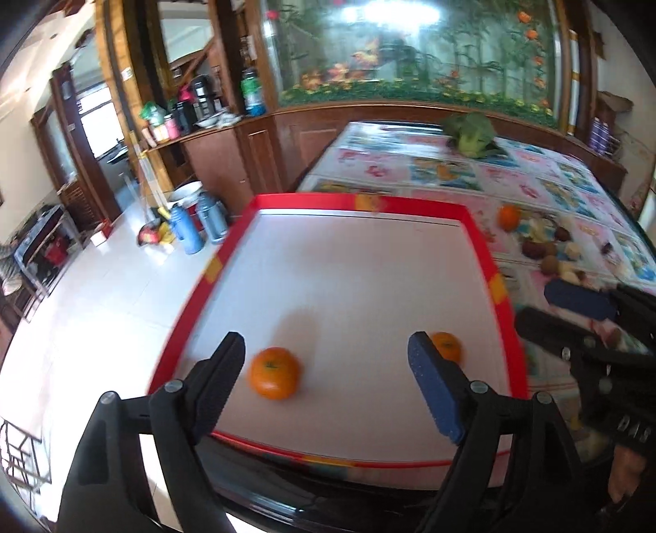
**Question:** Tell me how far it is between point x=280, y=179 and point x=347, y=415. Measure in meters. A rough figure will do.
**Answer:** Roughly 1.55 m

**Question:** Along the viewing direction, how far away is point x=233, y=190 in meters? A rough figure will do.
**Answer:** Roughly 1.48 m

**Question:** If I drew a straight line from point x=415, y=256 to point x=233, y=190, how long would it be in meters? A rough figure will do.
**Answer:** Roughly 1.50 m

**Question:** depth check: point x=280, y=179 vs point x=249, y=265, which is farther
**Answer:** Point x=280, y=179

**Question:** So which is further, point x=420, y=130 or point x=347, y=415?
**Answer:** Point x=420, y=130

**Question:** Point x=415, y=256 vs point x=375, y=313: is the first one farther from the camera?
**Answer:** Yes

**Question:** What is the true 3D distance from point x=249, y=265 to point x=420, y=130 in meters? A rough figure will do.
**Answer:** Roughly 0.59 m

